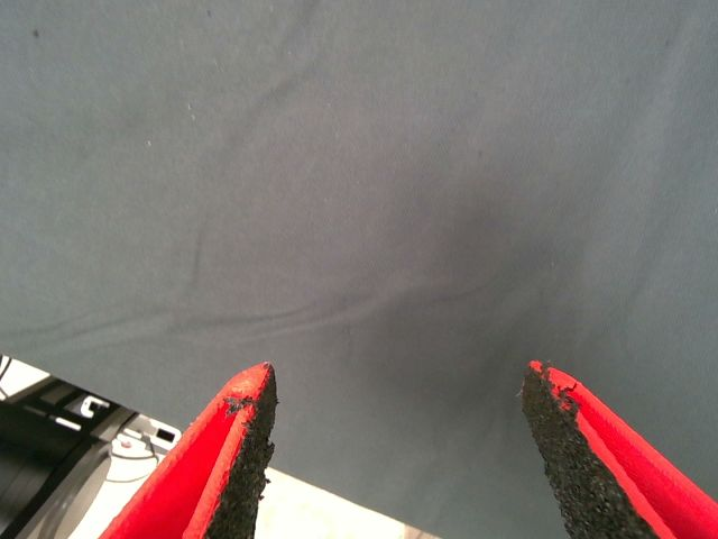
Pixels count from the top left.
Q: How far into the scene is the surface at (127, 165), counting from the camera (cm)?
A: 18.2 cm
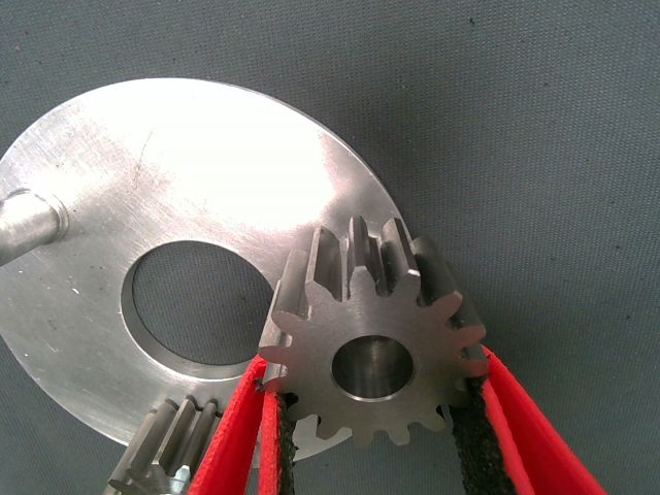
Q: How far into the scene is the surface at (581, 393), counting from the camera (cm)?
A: 13.8 cm
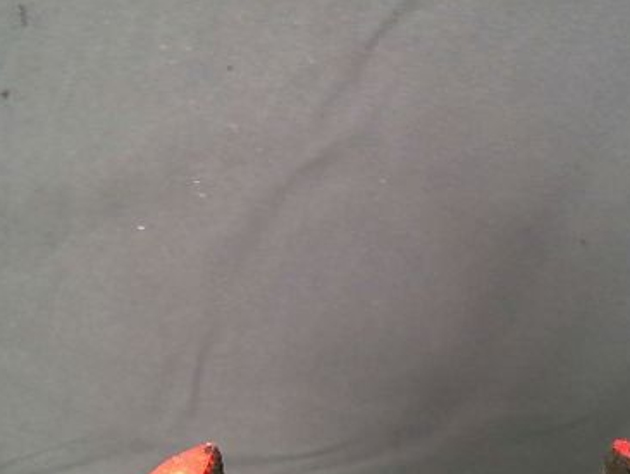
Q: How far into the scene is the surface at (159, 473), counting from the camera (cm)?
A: 8.3 cm
